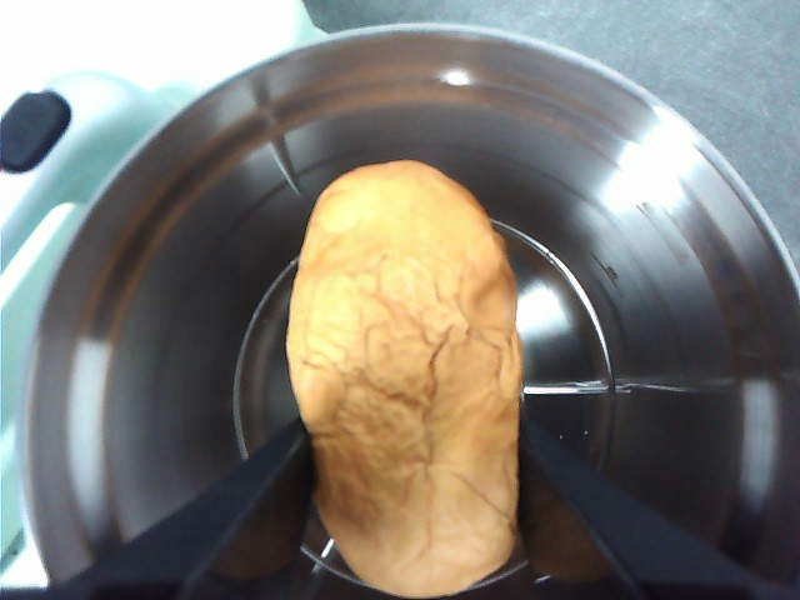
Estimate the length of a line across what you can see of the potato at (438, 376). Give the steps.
True size ≈ 4.6 cm
Edges: (293, 388), (521, 370)
Size in the image = √((521 - 293)² + (388 - 370)²) = 229 px
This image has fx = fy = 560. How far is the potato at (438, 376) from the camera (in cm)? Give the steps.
Distance from the camera = focal length × true size / size in the image = 560 × 4.6 / 229 = 11.2 cm
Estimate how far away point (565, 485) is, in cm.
8.8
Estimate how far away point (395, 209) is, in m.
0.114
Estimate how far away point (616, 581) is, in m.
0.070
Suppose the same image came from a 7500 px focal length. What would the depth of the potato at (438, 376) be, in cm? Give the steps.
Distance from the camera = focal length × true size / size in the image = 7500 × 4.6 / 229 = 150.7 cm
